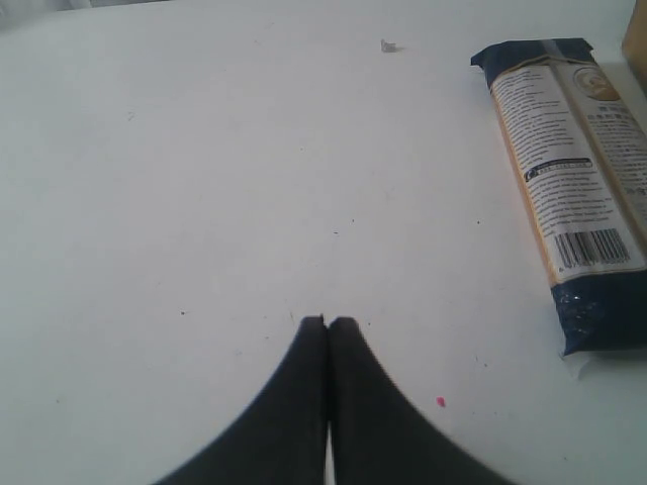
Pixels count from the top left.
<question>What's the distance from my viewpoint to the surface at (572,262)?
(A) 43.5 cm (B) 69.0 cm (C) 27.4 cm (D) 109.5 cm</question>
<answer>(C)</answer>
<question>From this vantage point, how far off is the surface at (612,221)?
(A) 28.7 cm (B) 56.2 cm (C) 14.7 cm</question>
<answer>(A)</answer>
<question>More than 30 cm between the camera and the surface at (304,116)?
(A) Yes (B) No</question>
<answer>(A)</answer>
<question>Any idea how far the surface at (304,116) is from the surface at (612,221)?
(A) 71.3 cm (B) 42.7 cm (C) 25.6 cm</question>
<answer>(C)</answer>
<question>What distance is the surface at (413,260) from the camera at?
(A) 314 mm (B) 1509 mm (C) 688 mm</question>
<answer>(A)</answer>
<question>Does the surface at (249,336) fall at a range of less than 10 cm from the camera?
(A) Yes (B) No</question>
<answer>(B)</answer>
